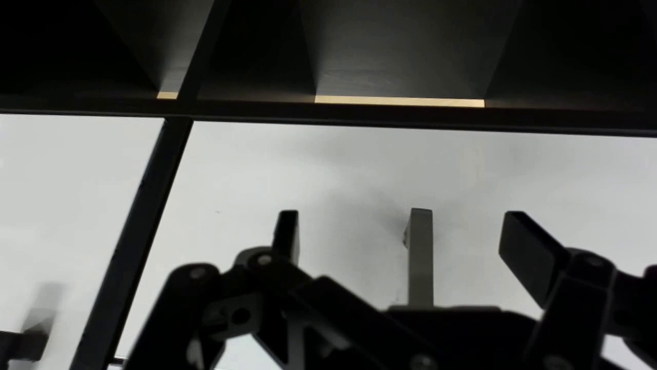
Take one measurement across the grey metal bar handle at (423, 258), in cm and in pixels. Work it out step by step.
Actual size ≈ 1.3 cm
Opposite edges: (407, 258), (433, 258)
Apparent size = 433 - 407 = 26 px
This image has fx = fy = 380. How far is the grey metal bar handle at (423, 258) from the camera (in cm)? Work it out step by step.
Depth = focal length · actual size / apparent size = 380 · 1.3 / 26 = 19.0 cm
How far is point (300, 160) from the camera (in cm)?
25.8
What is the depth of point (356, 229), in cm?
23.1
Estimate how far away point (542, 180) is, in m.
0.23
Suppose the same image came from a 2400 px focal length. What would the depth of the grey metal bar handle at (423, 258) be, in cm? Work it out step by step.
Depth = focal length · actual size / apparent size = 2400 · 1.3 / 26 = 120.0 cm
